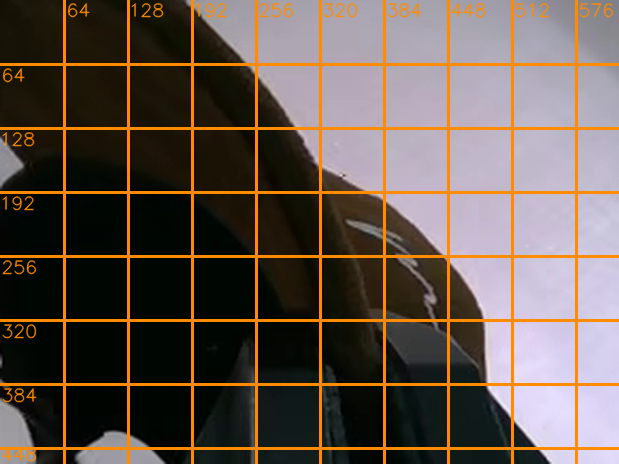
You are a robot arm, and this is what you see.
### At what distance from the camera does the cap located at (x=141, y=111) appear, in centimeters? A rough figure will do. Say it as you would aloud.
ten centimetres

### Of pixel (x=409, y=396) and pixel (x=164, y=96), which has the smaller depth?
pixel (x=409, y=396)

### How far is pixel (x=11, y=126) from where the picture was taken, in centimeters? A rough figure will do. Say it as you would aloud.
thirteen centimetres

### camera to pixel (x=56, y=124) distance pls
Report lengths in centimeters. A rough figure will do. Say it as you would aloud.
twelve centimetres

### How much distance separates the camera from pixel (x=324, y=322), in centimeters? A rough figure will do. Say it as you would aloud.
eight centimetres

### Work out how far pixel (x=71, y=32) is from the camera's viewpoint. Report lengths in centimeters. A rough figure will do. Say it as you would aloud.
ten centimetres

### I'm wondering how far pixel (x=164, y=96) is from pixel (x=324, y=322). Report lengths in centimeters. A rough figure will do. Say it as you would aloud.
three centimetres

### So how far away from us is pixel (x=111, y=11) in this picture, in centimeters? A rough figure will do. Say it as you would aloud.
nine centimetres

